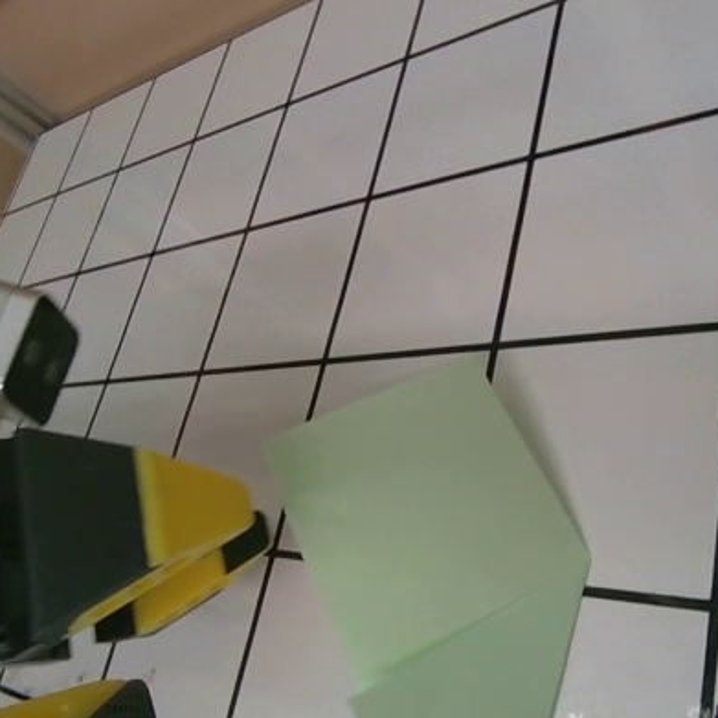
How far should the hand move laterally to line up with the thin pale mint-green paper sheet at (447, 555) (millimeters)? It's 8 mm to the right.
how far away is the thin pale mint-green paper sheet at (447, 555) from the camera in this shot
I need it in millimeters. Maybe 284 mm.
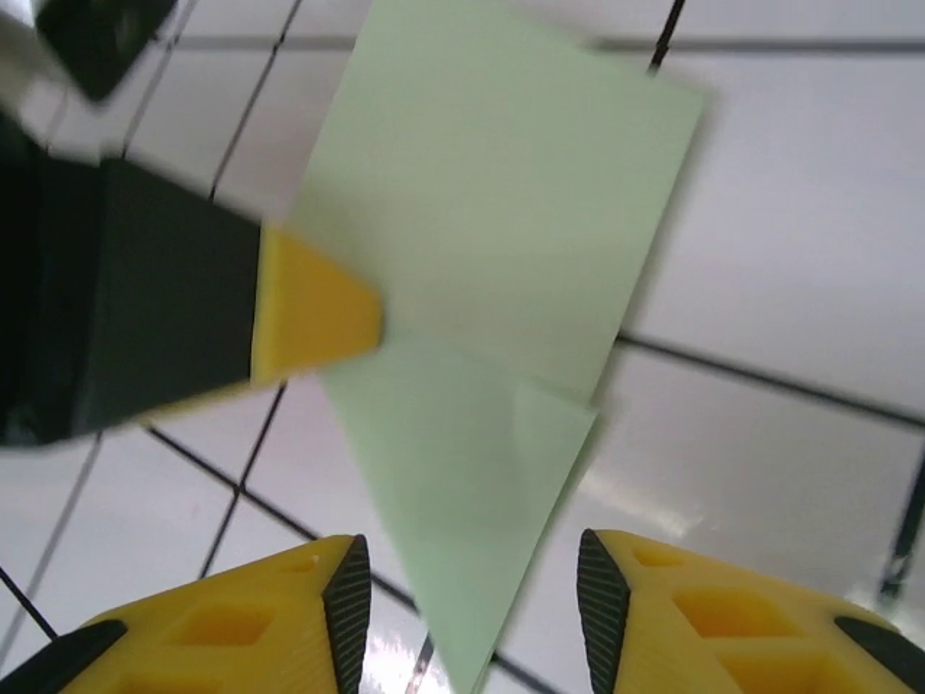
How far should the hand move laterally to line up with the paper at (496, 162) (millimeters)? It's 9 mm to the right.
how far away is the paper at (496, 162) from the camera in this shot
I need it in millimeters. Maybe 195 mm.
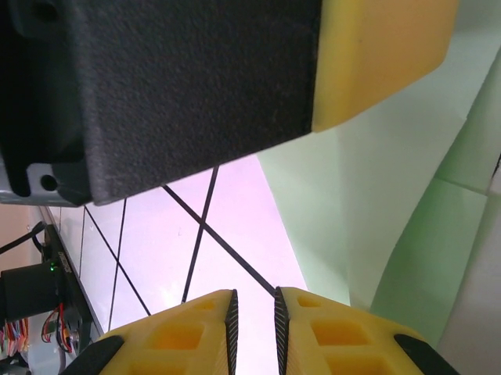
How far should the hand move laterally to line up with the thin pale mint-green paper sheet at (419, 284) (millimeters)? It's 46 mm to the right.
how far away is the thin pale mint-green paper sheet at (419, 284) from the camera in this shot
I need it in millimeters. Maybe 88 mm.
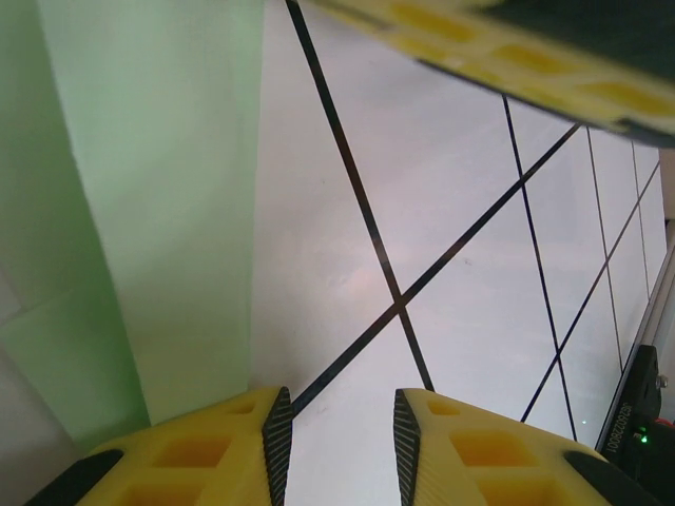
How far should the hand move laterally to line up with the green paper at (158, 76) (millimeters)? It's 36 mm to the left.
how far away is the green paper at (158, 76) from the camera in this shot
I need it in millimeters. Maybe 80 mm.
